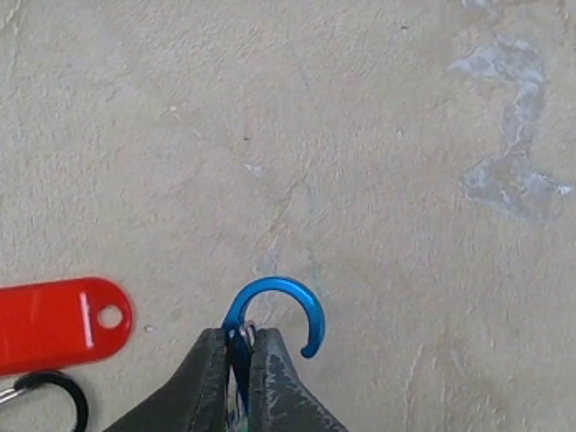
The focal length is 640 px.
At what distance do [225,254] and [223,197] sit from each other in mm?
16

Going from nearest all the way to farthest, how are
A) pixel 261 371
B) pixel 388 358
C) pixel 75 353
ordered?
1. pixel 261 371
2. pixel 75 353
3. pixel 388 358

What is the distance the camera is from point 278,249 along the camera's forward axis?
183 mm

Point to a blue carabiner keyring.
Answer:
(281, 312)

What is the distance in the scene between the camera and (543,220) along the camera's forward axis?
0.665 feet

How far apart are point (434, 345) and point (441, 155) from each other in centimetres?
5.7

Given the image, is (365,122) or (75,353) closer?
(75,353)

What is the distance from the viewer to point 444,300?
0.632 ft

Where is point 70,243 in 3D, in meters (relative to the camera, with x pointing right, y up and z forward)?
(-0.058, -0.007, 0.170)

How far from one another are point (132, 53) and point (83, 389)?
9.2 cm

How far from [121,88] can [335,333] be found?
9.1cm

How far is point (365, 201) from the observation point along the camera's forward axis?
190 mm

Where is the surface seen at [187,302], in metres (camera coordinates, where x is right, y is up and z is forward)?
(-0.028, -0.024, 0.175)

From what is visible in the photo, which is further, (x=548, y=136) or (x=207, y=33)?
(x=548, y=136)

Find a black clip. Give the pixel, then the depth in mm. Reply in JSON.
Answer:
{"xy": [78, 404], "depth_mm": 163}

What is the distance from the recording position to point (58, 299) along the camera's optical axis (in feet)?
0.542

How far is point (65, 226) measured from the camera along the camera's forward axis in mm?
170

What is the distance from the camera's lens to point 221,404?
3.89 inches

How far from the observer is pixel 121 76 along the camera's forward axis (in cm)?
17.7
